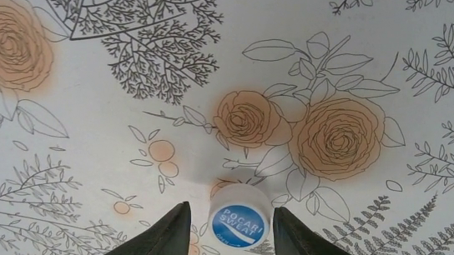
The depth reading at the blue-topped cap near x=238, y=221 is 6in.
